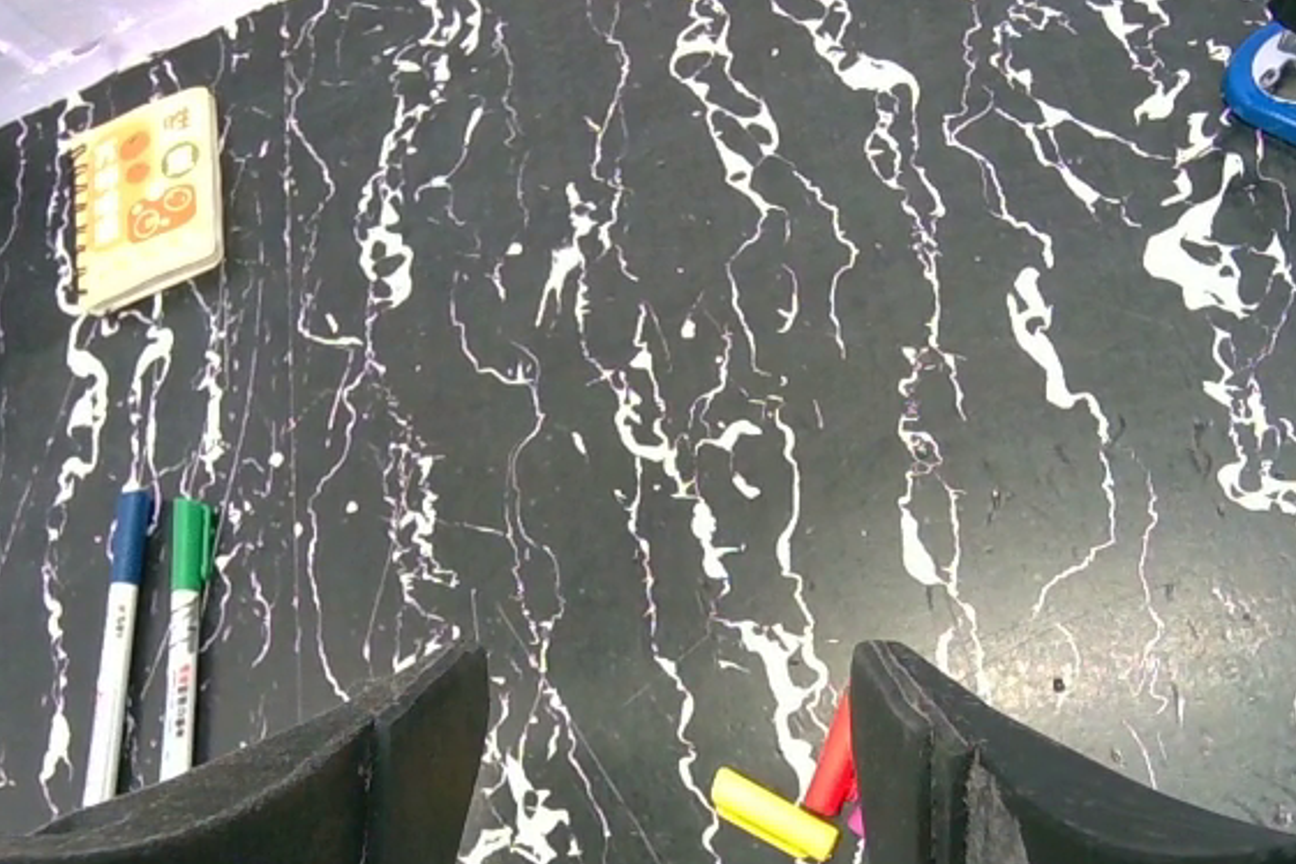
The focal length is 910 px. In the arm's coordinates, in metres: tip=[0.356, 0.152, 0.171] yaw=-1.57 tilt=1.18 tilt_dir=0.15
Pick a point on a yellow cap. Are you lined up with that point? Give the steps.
Yellow cap: pixel (742, 800)
Where the gripper would land, going straight down: (841, 729)
Error right in the picture: about -0.030 m
Error up in the picture: about -0.022 m
Picture right, in the arm's axes = (cos(yaw), sin(yaw)) = (cos(-1.57), sin(-1.57)) = (0.001, -1.000)
Picture up, in the arm's axes = (-sin(yaw), cos(yaw)) = (1.000, 0.001)
Move = error right * picture right + error up * picture up = -0.030 * (0.001, -1.000) + (-0.022) * (1.000, 0.001) = (-0.022, 0.030) m
Target = tip + move = (0.356, 0.152) + (-0.022, 0.030) = (0.334, 0.182) m
Distance to move = sqrt((-0.022)^2 + 0.030^2) = 0.037 m
Lined up (within 0.02 m)? 0.037 >= 0.02, so no
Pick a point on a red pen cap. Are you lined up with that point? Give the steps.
Red pen cap: pixel (835, 784)
Where the gripper would land, going straight down: (841, 729)
Error right in the picture: about -0.001 m
Error up in the picture: about -0.017 m
Picture right, in the arm's axes = (cos(yaw), sin(yaw)) = (cos(-1.57), sin(-1.57)) = (0.001, -1.000)
Picture up, in the arm's axes = (-sin(yaw), cos(yaw)) = (1.000, 0.001)
Move = error right * picture right + error up * picture up = -0.001 * (0.001, -1.000) + (-0.017) * (1.000, 0.001) = (-0.017, 0.001) m
Target = tip + move = (0.356, 0.152) + (-0.017, 0.001) = (0.339, 0.153) m
Distance to move = sqrt((-0.017)^2 + 0.001^2) = 0.017 m
Lined up (within 0.02 m)? 0.017 < 0.02, so yes
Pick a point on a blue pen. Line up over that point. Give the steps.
Blue pen: pixel (137, 507)
Where the gripper would land, going straight down: (841, 729)
Error right in the picture: about -0.302 m
Error up in the picture: about 0.103 m
Picture right, in the arm's axes = (cos(yaw), sin(yaw)) = (cos(-1.57), sin(-1.57)) = (0.001, -1.000)
Picture up, in the arm's axes = (-sin(yaw), cos(yaw)) = (1.000, 0.001)
Move = error right * picture right + error up * picture up = -0.302 * (0.001, -1.000) + 0.103 * (1.000, 0.001) = (0.103, 0.302) m
Target = tip + move = (0.356, 0.152) + (0.103, 0.302) = (0.459, 0.454) m
Distance to move = sqrt(0.103^2 + 0.302^2) = 0.319 m
Lined up to begin with (within 0.02 m)? 0.319 >= 0.02, so no
